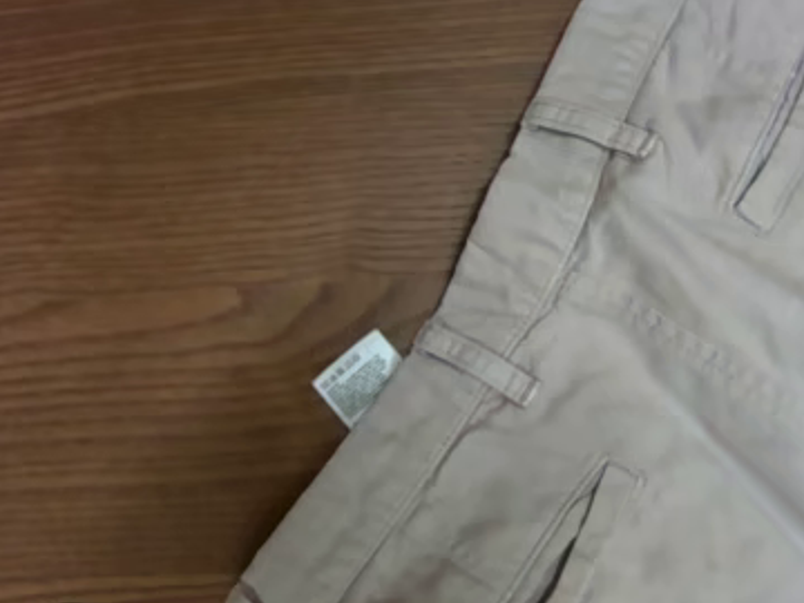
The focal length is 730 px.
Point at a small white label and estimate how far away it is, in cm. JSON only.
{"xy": [349, 385], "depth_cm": 31.4}
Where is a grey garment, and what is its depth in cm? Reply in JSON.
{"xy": [771, 403], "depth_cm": 31.3}
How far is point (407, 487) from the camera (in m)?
0.31
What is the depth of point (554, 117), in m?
0.32
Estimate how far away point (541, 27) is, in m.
0.32
